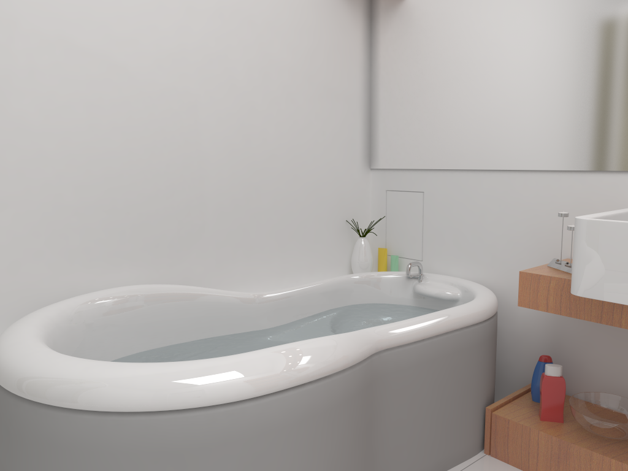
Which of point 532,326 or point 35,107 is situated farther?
point 532,326

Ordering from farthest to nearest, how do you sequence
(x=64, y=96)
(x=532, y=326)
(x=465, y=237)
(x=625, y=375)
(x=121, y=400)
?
(x=465, y=237)
(x=532, y=326)
(x=625, y=375)
(x=64, y=96)
(x=121, y=400)

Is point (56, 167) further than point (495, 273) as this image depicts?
No

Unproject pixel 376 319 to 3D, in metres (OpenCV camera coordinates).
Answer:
(0.26, 0.35, 2.24)

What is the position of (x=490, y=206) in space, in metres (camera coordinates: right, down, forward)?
(0.75, -0.12, 2.31)

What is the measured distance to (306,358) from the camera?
128 centimetres

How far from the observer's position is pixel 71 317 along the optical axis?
5.48 ft

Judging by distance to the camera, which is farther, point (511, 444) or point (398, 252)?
point (398, 252)

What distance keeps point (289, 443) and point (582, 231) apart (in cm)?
96

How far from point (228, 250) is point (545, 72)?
1438 millimetres

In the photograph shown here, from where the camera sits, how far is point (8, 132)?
1.73m

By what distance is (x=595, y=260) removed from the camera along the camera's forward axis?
1.47 meters

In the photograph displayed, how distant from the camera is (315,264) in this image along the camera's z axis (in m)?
2.63

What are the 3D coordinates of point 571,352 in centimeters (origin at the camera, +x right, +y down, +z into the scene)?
(100, 45, 210)

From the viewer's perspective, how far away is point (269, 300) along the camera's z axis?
214 centimetres

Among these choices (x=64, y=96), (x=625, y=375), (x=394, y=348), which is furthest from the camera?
(x=625, y=375)

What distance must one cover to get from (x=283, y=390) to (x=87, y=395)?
16.2 inches

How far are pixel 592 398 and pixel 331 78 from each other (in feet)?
5.68

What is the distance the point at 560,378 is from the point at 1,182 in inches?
77.7

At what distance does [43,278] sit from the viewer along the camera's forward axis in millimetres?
1835

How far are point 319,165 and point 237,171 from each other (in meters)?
0.46

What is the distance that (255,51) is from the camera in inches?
90.2

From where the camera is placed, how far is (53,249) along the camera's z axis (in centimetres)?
185
